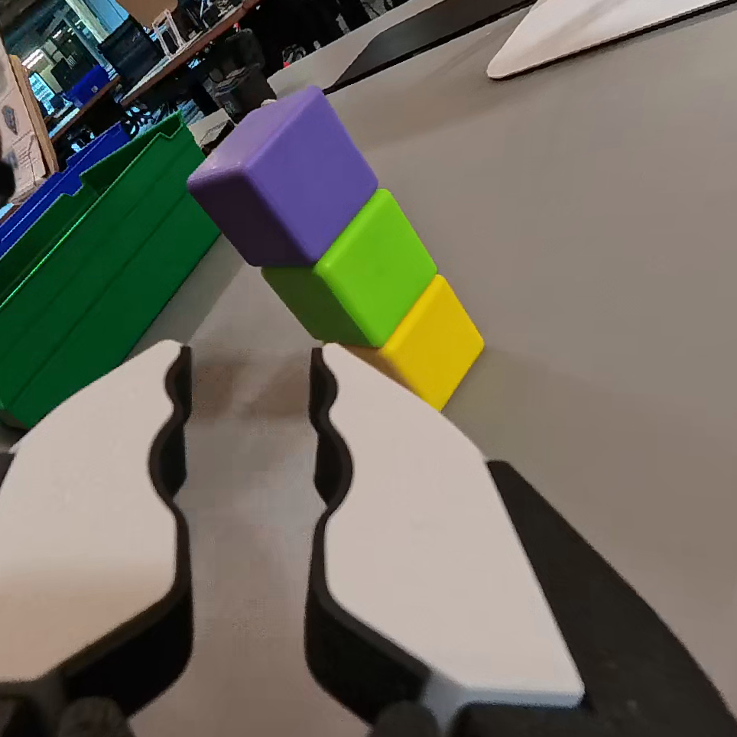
Could you estimate how far the spot at <612, 619> is from the camera (cm)? Digits only.
7.7
Work out which of the spot at <726, 573> and the spot at <67, 476> is closer to the camera.
spot at <67, 476>
Estimate the distance from the camera to the spot at <475, 27>. Give it in cm. Digits only.
56.8
what is distance between the spot at <634, 471> and the spot at <475, 27>
Give it in cm. Digits only.
49.1
If I'm looking through this camera, how far away is the spot at <712, 436> (cm)? Digits only.
19.5
Work out how far the spot at <273, 731> is from the camera's viewpoint. Give it in cm. Digits only.
19.2
